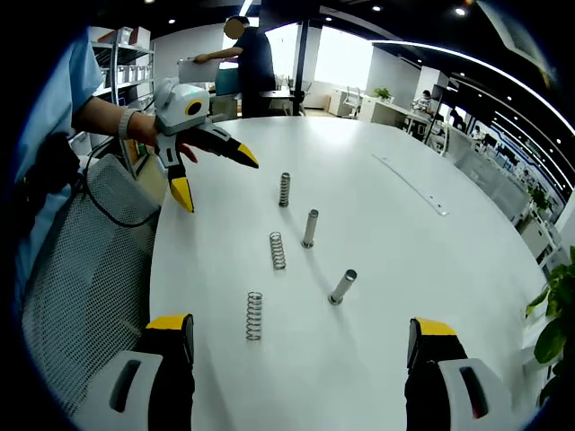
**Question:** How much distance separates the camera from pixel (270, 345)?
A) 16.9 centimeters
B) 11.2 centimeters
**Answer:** A) 16.9 centimeters

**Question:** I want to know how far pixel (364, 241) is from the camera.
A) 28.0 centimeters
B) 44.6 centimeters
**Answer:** A) 28.0 centimeters

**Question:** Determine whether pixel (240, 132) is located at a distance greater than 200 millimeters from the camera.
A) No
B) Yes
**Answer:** B) Yes

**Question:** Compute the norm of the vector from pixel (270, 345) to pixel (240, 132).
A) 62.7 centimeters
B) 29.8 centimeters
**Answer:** A) 62.7 centimeters

